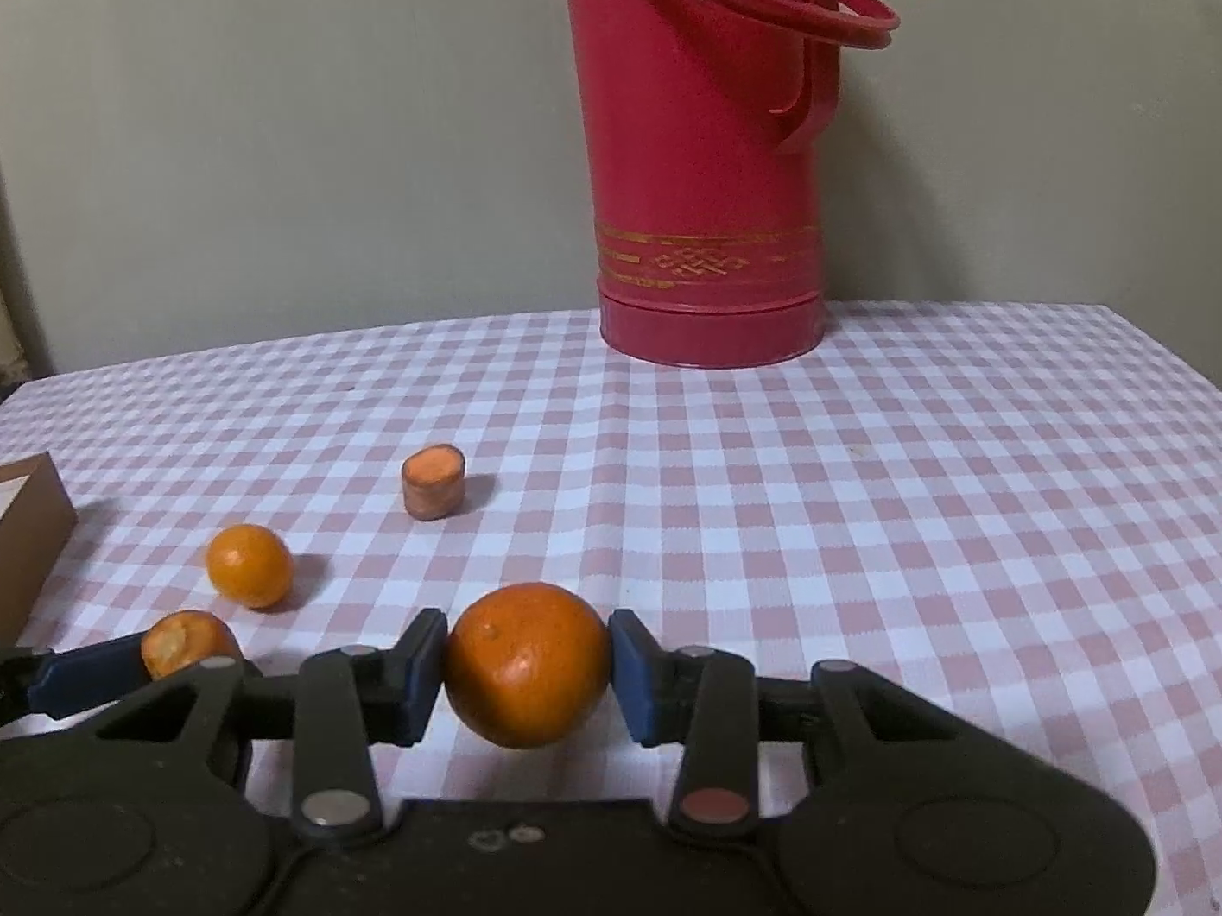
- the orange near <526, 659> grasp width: 3.3 centimeters.
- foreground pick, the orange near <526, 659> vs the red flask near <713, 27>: The orange.
